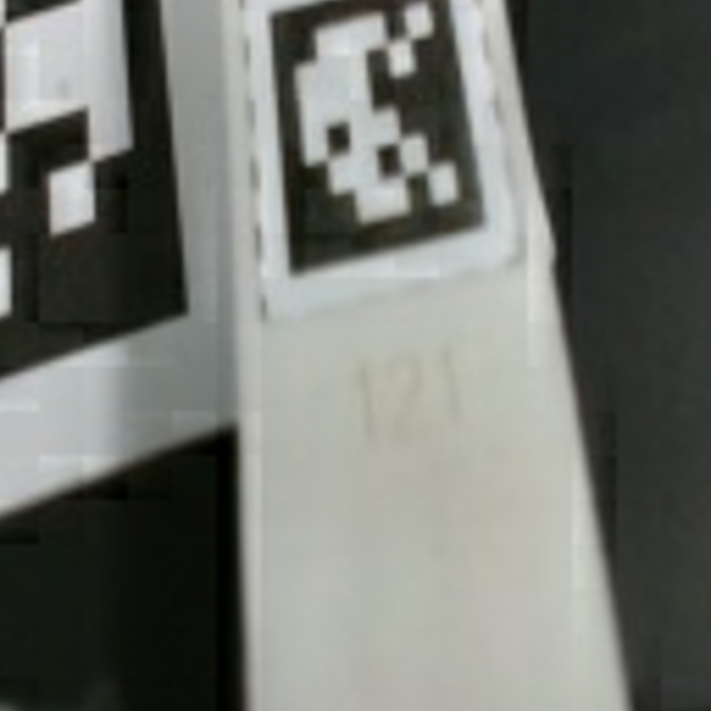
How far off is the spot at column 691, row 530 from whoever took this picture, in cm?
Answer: It's roughly 10.9 centimeters from the lens.
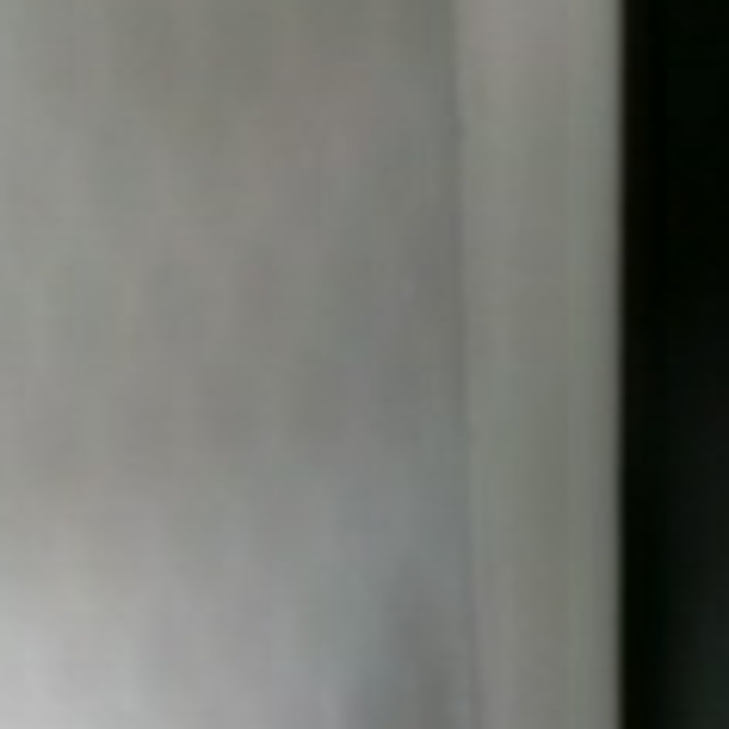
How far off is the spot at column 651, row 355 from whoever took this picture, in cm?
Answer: It's roughly 9.0 centimeters from the lens.
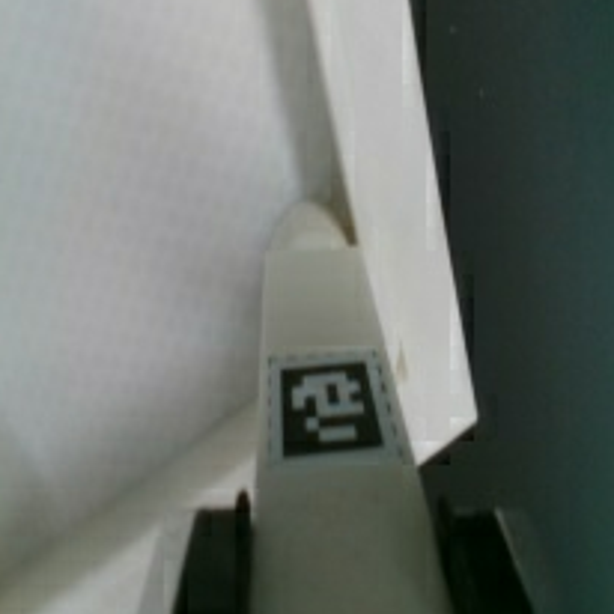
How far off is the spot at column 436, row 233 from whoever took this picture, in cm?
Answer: It's roughly 15.4 centimeters from the lens.
